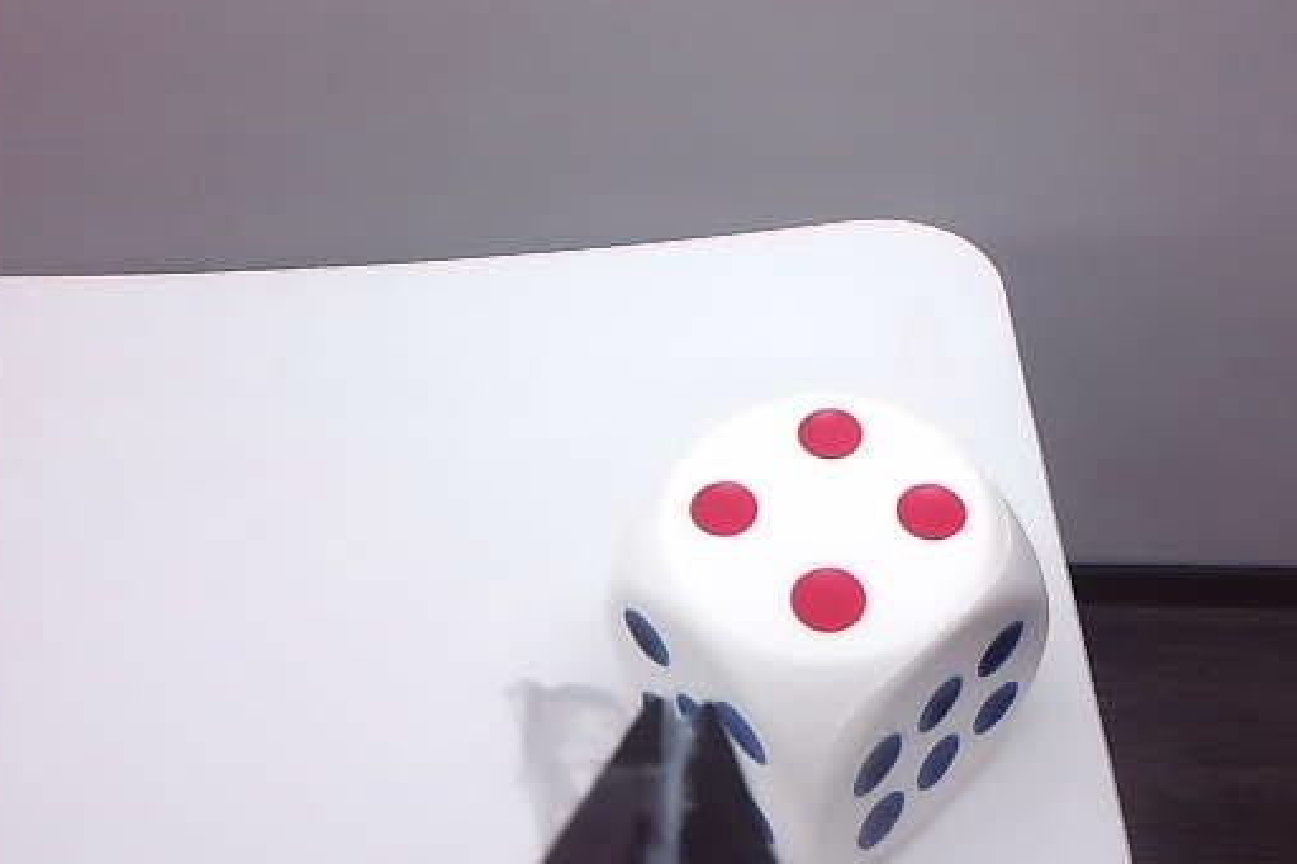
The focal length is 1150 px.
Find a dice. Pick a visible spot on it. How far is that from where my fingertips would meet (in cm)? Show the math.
Where the fingertips would meet: at (679, 721), depth: about 9.6 cm
Dice: at (827, 578), depth: about 24.8 cm
Ahead = object depth - fingertip depth = 24.8 - 9.6 = 15.2 cm
Right of the fingertips: about 1.8 cm
Down from the fingertips: about 2.9 cm
Straight-line distance = sqrt(ahead^2 + right^2 + down^2) = sqrt(15.2^2 + 1.8^2 + 2.9^2) = 15.6 cm
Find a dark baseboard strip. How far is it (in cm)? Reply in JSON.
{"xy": [1103, 581], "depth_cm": 110.1}
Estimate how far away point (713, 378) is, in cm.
41.9
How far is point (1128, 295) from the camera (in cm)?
88.6
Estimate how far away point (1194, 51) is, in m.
0.757
